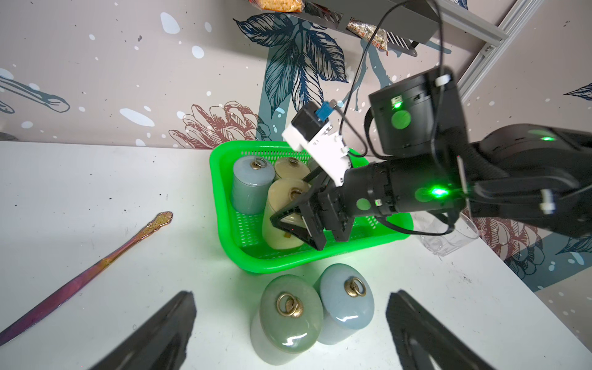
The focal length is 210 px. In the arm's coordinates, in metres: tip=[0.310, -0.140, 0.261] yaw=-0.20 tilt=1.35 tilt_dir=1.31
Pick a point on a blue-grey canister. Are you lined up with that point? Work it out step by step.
Blue-grey canister: at (253, 171)
Going straight down, the gripper lands: below the image
Error right in the image ≈ -0.032 m
Error up in the image ≈ 0.263 m
Image right, in the arm's axes = (cos(yaw), sin(yaw)) = (cos(-0.20), sin(-0.20)) = (0.980, -0.199)
Image up, in the arm's axes = (-sin(yaw), cos(yaw)) = (0.199, 0.980)
Move = error right × image right + error up × image up = -0.032 × (0.980, -0.199) + 0.263 × (0.199, 0.980) = (0.021, 0.264) m
Target = tip + move = (0.310, -0.140) + (0.021, 0.264) = (0.331, 0.124) m
Distance to move = √(0.021² + 0.264²) = 0.265 m
Lined up (within 0.02 m)? 0.265 ≥ 0.02, so no
